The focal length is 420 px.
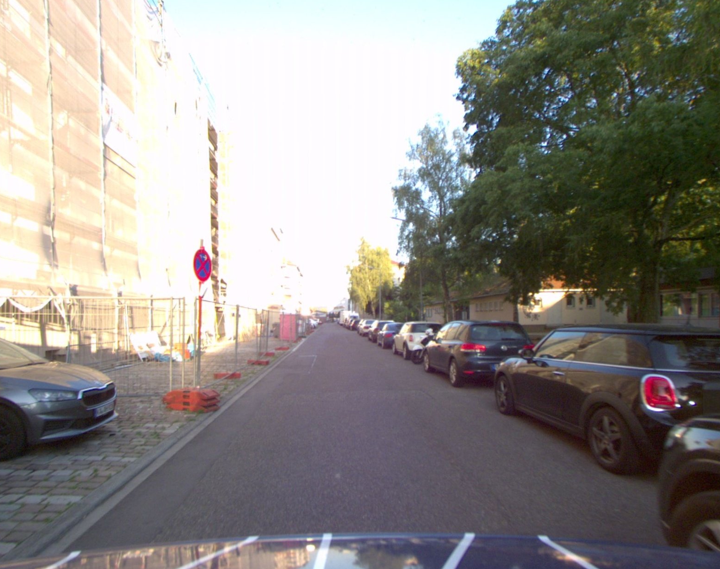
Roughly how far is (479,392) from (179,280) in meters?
19.9

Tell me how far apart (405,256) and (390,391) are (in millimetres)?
25746

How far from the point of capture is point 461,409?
7389mm

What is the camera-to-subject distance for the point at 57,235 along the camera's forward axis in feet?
43.2

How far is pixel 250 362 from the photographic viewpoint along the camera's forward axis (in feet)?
47.3

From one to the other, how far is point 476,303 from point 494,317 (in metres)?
4.82

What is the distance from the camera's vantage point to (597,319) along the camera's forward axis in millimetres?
34637

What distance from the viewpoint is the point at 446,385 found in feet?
33.1

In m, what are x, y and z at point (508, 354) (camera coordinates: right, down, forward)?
(2.94, 1.43, 8.58)

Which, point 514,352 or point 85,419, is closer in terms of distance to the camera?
point 85,419

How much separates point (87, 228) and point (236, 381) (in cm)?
689

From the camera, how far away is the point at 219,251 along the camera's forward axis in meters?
29.9

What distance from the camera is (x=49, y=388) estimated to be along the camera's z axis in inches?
186

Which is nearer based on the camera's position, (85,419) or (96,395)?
(85,419)

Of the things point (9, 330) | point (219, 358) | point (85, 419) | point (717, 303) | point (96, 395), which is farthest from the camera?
point (717, 303)

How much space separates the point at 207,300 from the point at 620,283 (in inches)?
773

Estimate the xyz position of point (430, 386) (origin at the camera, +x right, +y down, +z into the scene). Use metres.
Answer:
(1.66, 2.47, 10.10)

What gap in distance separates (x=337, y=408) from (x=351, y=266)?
71065 mm

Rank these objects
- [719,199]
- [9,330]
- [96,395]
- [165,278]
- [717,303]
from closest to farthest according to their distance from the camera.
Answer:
[96,395] → [9,330] → [165,278] → [719,199] → [717,303]

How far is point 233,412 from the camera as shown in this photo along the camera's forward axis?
7387mm

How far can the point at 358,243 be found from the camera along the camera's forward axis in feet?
264

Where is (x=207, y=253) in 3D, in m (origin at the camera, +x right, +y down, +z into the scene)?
(-9.32, -1.84, 24.98)

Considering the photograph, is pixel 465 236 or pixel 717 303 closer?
pixel 465 236
